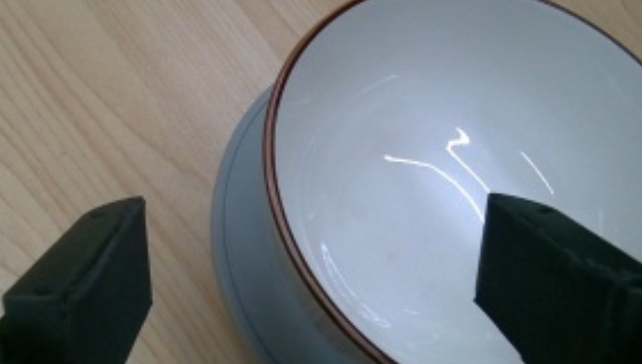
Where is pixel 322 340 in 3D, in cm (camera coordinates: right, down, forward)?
(0.0, 5.1, 16.1)

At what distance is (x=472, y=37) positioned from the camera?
0.15 metres

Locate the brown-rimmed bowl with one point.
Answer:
[501, 185]

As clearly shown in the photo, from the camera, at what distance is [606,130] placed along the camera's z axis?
0.509 feet

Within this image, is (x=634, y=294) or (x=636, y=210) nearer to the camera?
(x=634, y=294)

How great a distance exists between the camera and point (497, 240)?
0.314 ft

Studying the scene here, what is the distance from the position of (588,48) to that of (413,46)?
5.1 cm

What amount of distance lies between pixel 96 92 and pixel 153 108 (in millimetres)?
22

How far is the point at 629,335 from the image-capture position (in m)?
0.07

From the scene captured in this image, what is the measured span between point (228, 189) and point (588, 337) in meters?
0.12

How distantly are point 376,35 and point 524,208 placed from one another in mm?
71

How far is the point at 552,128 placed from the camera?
0.16 m

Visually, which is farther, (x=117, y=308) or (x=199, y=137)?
(x=199, y=137)

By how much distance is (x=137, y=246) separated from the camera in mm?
90

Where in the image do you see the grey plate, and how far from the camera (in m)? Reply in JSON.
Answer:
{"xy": [249, 269], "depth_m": 0.165}

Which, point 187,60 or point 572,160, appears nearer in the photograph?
point 572,160

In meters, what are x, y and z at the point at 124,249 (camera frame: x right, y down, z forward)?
(-0.034, 0.012, 0.082)

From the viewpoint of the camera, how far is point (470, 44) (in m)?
0.15

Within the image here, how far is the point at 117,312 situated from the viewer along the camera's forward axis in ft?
0.26
